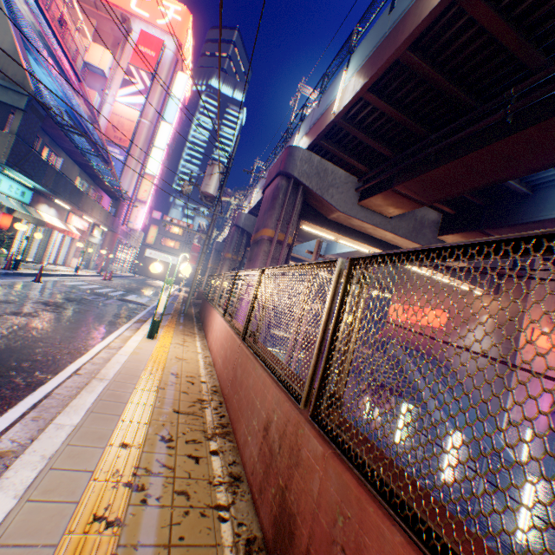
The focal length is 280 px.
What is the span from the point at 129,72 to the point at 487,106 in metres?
36.5

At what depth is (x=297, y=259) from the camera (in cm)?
2984

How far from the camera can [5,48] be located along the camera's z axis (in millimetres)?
10984

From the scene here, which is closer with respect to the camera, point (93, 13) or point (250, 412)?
point (250, 412)

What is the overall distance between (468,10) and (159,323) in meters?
10.5

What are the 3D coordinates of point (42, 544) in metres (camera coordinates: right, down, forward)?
(-1.44, 1.64, 1.71)

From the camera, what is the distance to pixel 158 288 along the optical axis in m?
30.9

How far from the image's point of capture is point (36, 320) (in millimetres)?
6895

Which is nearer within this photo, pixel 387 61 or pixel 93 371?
pixel 93 371

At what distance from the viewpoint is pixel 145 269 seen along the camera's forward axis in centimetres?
5506

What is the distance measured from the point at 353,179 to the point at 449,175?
16.4 ft

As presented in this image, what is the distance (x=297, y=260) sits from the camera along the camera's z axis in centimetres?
2984

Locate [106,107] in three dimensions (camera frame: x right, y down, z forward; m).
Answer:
(-19.03, -18.93, 30.83)

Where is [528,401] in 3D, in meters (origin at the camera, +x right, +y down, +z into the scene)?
(15.97, 7.86, 17.66)

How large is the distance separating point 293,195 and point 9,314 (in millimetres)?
11285

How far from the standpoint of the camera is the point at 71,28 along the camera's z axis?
23531 millimetres

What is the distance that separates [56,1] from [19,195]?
1868 cm

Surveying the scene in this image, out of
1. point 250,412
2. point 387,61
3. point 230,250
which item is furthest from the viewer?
point 230,250

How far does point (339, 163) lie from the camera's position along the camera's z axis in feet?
46.6

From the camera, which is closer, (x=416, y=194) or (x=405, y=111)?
(x=405, y=111)

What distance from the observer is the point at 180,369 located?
5551 millimetres

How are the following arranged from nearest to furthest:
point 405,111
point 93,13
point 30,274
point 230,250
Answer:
1. point 405,111
2. point 30,274
3. point 230,250
4. point 93,13

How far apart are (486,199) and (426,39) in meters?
9.07
